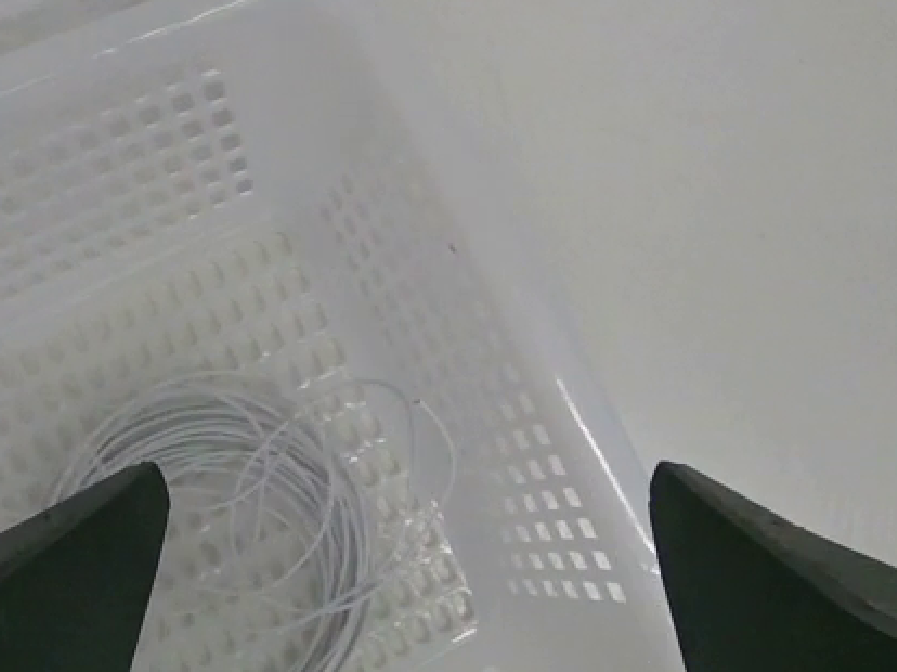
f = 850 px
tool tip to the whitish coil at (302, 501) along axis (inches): 3.5
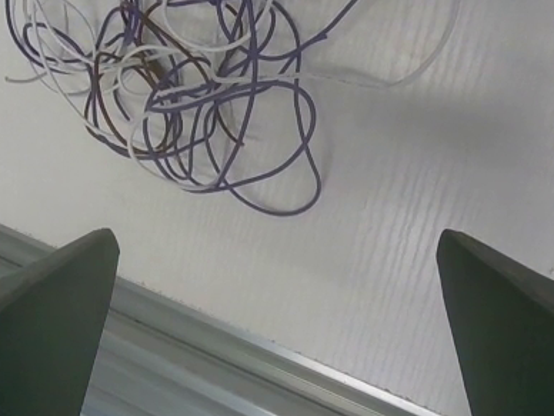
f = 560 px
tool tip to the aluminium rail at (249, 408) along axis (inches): 0.7
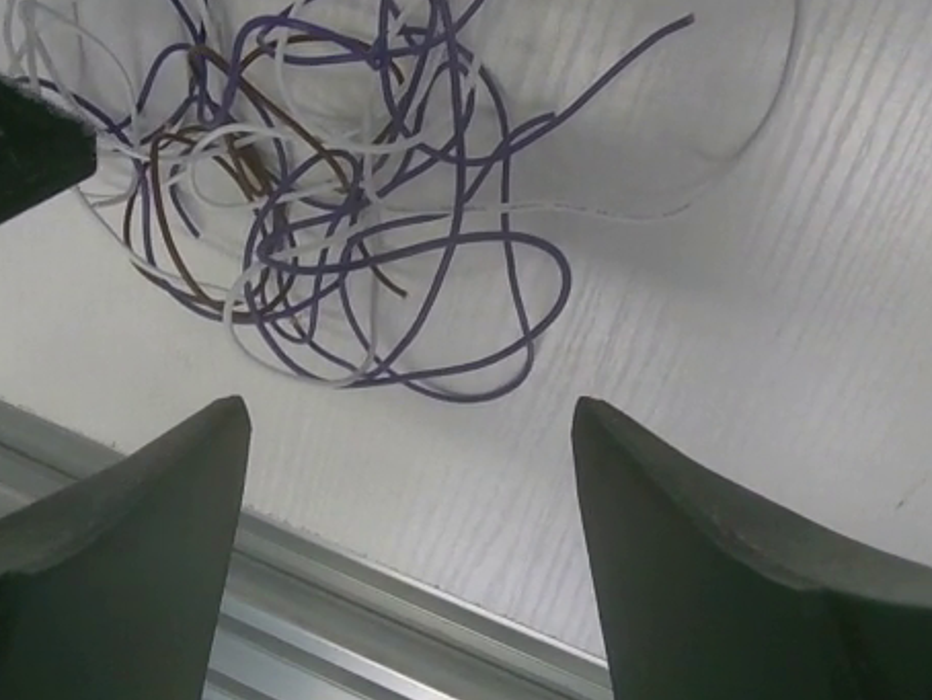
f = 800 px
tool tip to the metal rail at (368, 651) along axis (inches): 0.5
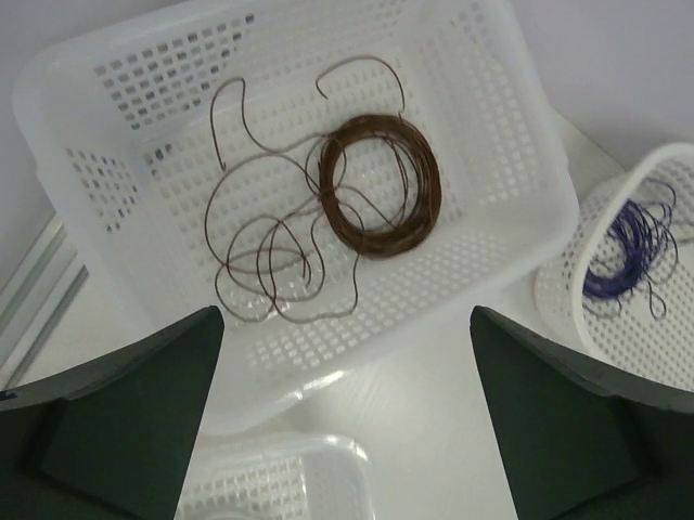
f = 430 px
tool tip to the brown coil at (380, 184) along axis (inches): 9.3
